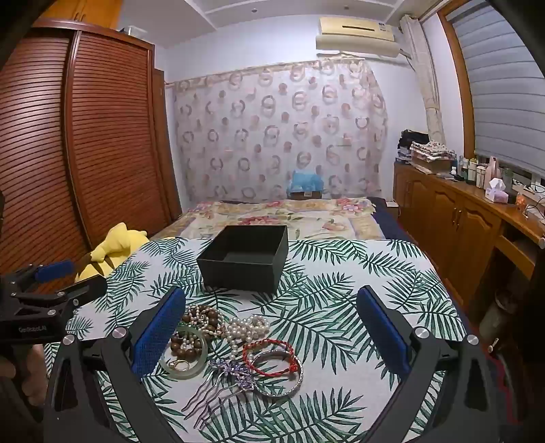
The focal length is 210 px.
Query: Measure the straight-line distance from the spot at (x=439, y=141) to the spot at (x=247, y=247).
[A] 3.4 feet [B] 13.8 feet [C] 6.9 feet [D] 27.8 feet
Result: [C] 6.9 feet
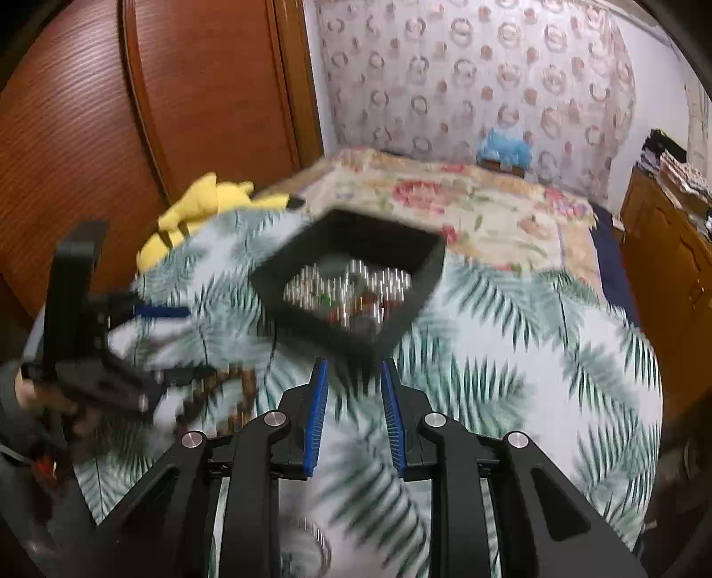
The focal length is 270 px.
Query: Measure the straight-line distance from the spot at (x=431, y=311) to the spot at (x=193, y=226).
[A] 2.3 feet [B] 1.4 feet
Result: [A] 2.3 feet
